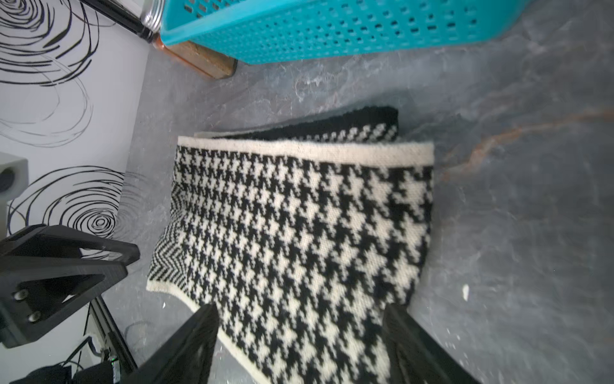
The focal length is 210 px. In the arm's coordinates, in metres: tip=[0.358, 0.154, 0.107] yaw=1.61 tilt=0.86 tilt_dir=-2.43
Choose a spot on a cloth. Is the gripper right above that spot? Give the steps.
Cloth: at (295, 237)
Spot straight below the gripper: (369, 280)
Offset right in the picture ~ -0.069 m
Offset up in the picture ~ 0.029 m
Picture right, in the arm's axes = (cos(yaw), sin(yaw)) = (cos(1.61), sin(1.61)) = (-0.039, 0.999)
Picture up, in the arm's axes = (-sin(yaw), cos(yaw)) = (-0.999, -0.039)
Move = offset right * picture right + offset up * picture up = -0.069 * (-0.039, 0.999) + 0.029 * (-0.999, -0.039) = (-0.026, -0.070) m
Goal = tip + move = (0.358, 0.154) + (-0.026, -0.070) = (0.332, 0.084) m
Distance to move = sqrt((-0.026)**2 + (-0.070)**2) = 0.075 m
Lined up (within 0.02 m)? 0.075 >= 0.02, so no
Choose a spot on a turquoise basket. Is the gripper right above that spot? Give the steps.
Turquoise basket: at (261, 31)
Spot straight below the gripper: (369, 280)
Offset right in the picture ~ -0.064 m
Offset up in the picture ~ 0.195 m
Picture right, in the arm's axes = (cos(yaw), sin(yaw)) = (cos(1.61), sin(1.61)) = (-0.039, 0.999)
Picture up, in the arm's axes = (-sin(yaw), cos(yaw)) = (-0.999, -0.039)
Move = offset right * picture right + offset up * picture up = -0.064 * (-0.039, 0.999) + 0.195 * (-0.999, -0.039) = (-0.192, -0.072) m
Goal = tip + move = (0.358, 0.154) + (-0.192, -0.072) = (0.166, 0.082) m
Distance to move = sqrt((-0.192)**2 + (-0.072)**2) = 0.205 m
Lined up (within 0.02 m)? 0.205 >= 0.02, so no
